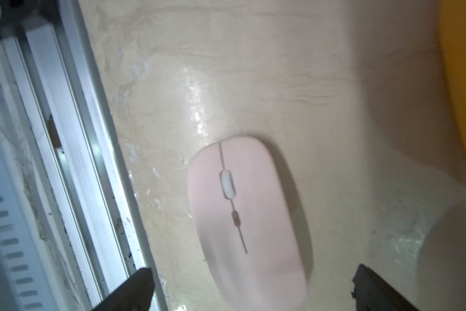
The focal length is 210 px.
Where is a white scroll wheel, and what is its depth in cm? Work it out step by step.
Location: (226, 174)
Opposite edges: (224, 170), (230, 199)
Size in pixels = sqrt((230 - 224)^2 + (199 - 170)^2) = 30 px
Real size: about 1.7 cm
Distance from the camera = focal length * real size / size in pixels = 210 * 1.7 / 30 = 11.9 cm
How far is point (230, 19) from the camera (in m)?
0.126
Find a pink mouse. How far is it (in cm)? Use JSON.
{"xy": [239, 208], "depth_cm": 12.8}
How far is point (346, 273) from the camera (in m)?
0.141
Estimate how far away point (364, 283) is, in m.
0.091
